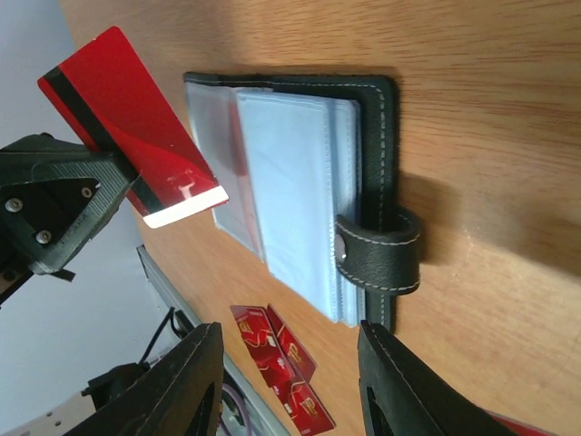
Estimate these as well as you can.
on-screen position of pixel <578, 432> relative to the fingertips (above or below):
below
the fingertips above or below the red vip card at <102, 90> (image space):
below
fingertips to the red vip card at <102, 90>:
8.1 cm to the left, 5.4 cm up and 8.7 cm forward
